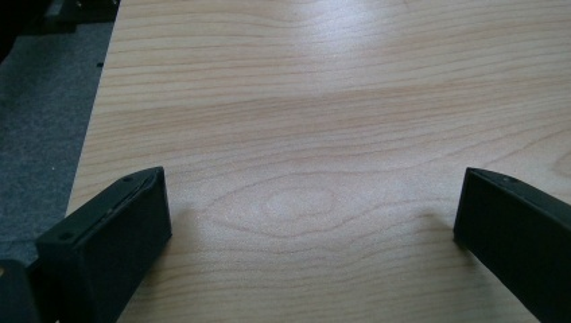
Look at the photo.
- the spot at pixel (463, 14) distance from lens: 14.7 cm
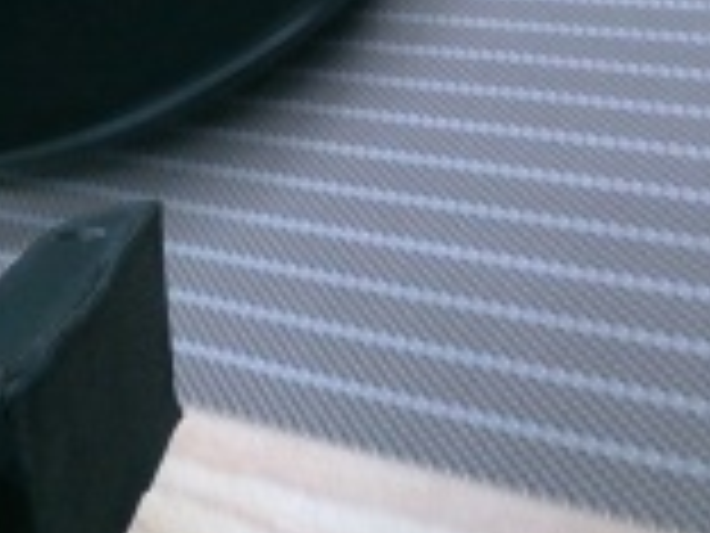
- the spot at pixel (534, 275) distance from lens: 21.6 cm
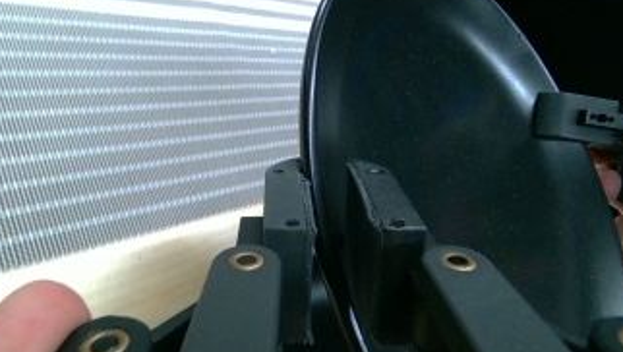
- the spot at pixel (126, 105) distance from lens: 23.8 cm
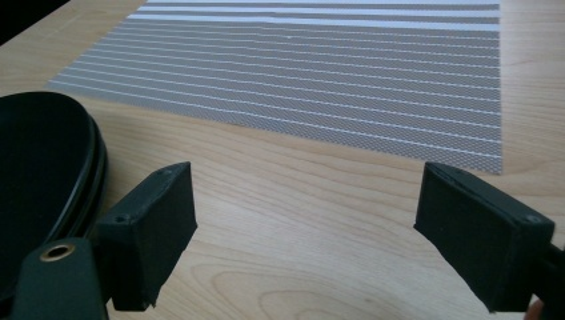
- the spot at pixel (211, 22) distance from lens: 35.3 cm
